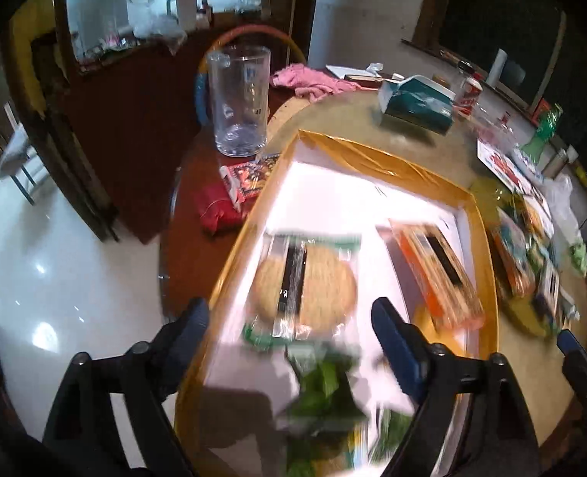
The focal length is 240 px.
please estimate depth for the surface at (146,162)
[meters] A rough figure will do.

0.87 m

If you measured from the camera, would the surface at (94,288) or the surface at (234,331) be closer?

the surface at (234,331)

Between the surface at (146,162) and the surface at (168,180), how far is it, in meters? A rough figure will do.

0.17 m

